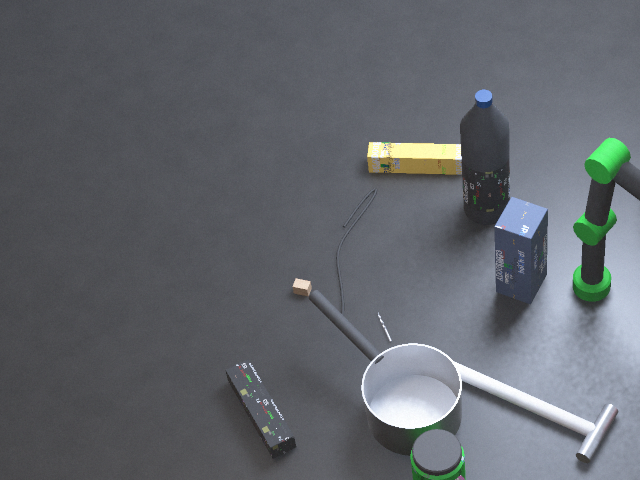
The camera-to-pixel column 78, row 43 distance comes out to 351 centimeters.
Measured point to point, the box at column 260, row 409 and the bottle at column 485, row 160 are 60 centimeters apart.
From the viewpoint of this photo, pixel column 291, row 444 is 284 centimeters away.
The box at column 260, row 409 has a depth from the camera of 286 centimeters.
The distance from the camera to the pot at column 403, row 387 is 290 centimeters.
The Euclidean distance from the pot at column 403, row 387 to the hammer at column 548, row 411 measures 26 centimeters.
